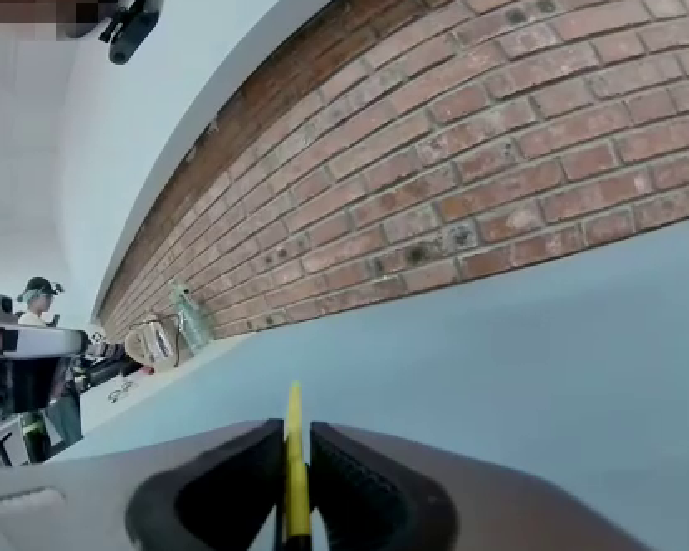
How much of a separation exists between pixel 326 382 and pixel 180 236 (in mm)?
906

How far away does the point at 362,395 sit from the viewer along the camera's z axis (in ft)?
0.90

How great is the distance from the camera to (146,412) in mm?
388

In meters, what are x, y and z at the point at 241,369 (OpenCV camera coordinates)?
(-0.222, 0.206, 0.496)

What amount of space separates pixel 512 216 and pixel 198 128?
80.3cm

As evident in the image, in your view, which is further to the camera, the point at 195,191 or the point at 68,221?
the point at 68,221

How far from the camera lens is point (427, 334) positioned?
1.185 feet

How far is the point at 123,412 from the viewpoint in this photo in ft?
1.34

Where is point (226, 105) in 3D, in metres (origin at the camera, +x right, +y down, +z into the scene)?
(-0.322, -0.512, 0.621)

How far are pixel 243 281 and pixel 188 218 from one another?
35.3cm

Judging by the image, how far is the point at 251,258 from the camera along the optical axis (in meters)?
0.74

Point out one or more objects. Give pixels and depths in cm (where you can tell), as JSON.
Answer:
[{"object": "brick wall", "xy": [538, 163]}, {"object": "slim yellow utility knife", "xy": [294, 472], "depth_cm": 8.6}]

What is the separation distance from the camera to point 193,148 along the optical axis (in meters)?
0.72

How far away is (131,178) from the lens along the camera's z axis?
72.9 cm

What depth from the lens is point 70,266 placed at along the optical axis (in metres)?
1.71

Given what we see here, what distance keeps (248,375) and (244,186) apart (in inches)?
20.56

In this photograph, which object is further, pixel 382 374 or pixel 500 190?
pixel 500 190

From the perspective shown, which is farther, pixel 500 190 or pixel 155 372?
pixel 155 372
